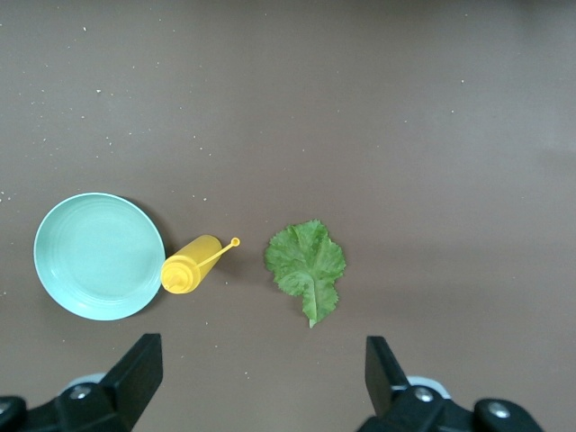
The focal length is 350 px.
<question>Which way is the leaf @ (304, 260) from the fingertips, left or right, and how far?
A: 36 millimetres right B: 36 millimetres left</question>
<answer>A</answer>
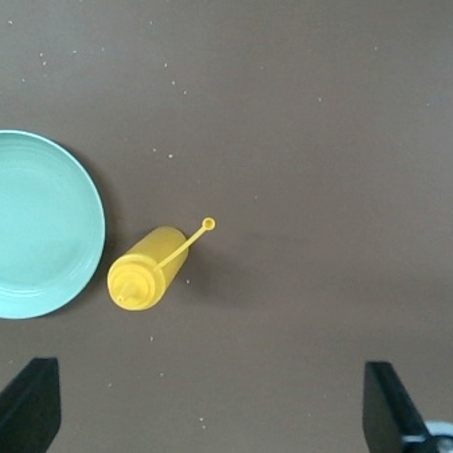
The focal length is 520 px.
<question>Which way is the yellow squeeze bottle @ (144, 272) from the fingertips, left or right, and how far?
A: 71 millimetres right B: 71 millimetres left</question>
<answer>B</answer>
